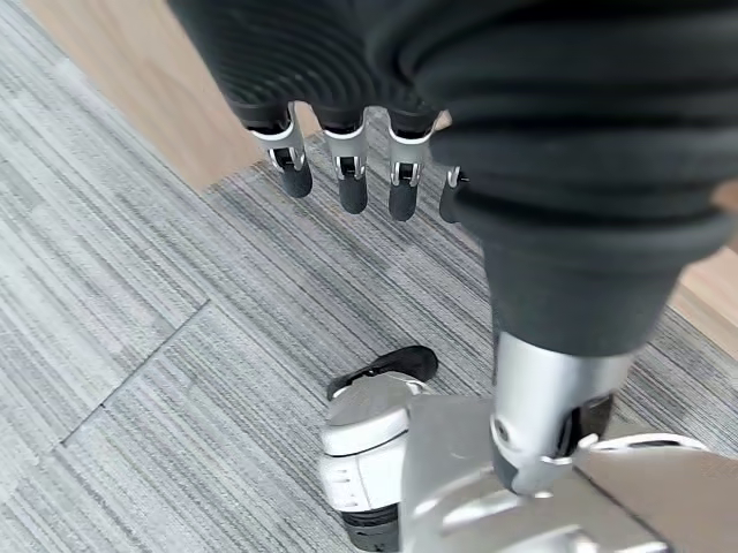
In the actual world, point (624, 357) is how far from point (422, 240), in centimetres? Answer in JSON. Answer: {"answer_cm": 60.2}
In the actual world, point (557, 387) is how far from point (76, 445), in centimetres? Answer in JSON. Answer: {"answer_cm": 73.7}
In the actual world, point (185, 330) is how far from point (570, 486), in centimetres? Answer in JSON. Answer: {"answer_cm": 62.3}
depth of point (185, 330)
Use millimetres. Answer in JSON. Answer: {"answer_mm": 611}
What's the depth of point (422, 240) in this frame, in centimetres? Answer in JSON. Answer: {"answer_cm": 65.7}
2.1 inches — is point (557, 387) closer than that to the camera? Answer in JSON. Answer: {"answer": false}
